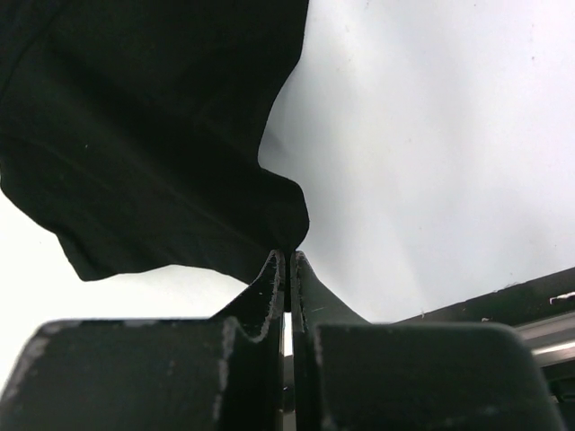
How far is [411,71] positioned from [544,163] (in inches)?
2.86

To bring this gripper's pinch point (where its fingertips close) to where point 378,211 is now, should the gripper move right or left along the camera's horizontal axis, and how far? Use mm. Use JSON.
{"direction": "right", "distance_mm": 45}

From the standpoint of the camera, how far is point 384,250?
0.598ft

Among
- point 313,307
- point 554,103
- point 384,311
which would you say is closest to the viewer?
point 313,307

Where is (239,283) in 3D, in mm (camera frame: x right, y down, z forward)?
(-30, 38, 204)

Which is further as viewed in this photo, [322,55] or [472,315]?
[472,315]

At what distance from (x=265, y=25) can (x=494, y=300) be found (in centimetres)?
18.2

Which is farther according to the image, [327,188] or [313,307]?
[327,188]

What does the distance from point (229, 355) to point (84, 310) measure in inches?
9.72

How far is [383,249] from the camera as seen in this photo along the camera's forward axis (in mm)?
182

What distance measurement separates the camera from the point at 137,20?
15.2cm

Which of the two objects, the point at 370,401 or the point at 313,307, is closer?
the point at 370,401

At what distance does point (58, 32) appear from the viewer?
0.159 metres

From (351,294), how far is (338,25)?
5.27 inches

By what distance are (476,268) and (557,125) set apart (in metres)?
0.074

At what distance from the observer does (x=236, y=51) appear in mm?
154

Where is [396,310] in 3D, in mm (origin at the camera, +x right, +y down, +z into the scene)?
(58, 51, 194)

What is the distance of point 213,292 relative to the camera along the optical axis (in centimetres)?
21.1

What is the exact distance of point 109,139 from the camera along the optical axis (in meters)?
0.169

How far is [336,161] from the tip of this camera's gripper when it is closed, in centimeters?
5.4

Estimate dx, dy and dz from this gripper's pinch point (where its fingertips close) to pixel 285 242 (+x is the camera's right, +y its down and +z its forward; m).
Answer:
(-0.002, -0.005, 0.019)

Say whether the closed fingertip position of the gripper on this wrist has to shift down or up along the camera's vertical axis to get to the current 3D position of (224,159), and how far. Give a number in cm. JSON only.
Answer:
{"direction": "up", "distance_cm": 4.5}

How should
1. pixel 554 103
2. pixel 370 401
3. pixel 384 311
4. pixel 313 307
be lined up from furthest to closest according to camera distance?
1. pixel 384 311
2. pixel 554 103
3. pixel 313 307
4. pixel 370 401

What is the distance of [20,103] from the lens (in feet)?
0.562

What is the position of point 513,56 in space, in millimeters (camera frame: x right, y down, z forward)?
(91, -66, 142)

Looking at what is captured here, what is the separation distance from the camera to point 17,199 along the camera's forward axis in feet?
0.658
